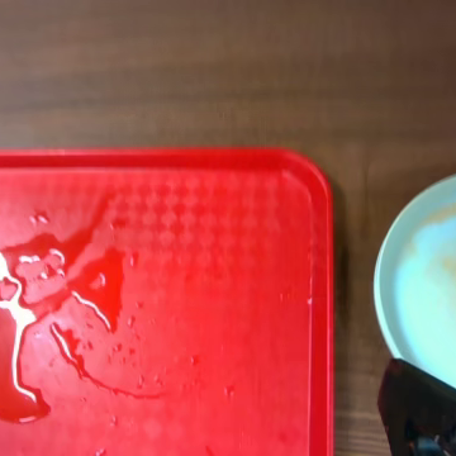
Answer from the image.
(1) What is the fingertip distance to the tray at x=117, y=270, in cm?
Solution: 26.3 centimetres.
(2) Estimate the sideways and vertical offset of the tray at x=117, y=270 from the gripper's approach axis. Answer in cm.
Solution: Left 5.7 centimetres, down 10.9 centimetres.
